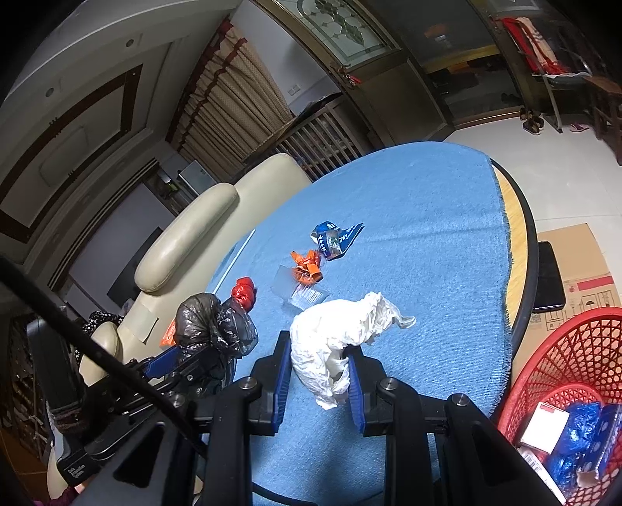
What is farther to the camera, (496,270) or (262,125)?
(262,125)

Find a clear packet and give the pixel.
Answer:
(297, 290)

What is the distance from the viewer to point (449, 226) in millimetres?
267

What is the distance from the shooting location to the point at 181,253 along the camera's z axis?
740 mm

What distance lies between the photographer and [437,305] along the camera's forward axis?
0.695ft

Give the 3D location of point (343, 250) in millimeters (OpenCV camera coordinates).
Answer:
(47, -37, 381)

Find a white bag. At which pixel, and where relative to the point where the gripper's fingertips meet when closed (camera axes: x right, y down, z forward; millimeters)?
[334, 342], offset (8, -5, -24)

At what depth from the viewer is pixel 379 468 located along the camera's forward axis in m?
0.141

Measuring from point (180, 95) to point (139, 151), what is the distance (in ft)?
4.580

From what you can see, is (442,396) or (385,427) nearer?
(385,427)

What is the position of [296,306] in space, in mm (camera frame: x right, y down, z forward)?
(-28, 52, 371)

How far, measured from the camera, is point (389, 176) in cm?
48.1

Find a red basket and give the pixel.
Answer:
[563,393]

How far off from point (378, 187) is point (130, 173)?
4.791 metres

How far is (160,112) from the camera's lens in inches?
107.67

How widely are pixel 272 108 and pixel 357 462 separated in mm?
3322

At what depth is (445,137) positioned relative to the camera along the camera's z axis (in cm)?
183.8

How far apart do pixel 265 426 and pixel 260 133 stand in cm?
355.3

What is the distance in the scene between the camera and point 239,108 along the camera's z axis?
102.79 inches

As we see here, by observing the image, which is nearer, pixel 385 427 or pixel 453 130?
pixel 385 427
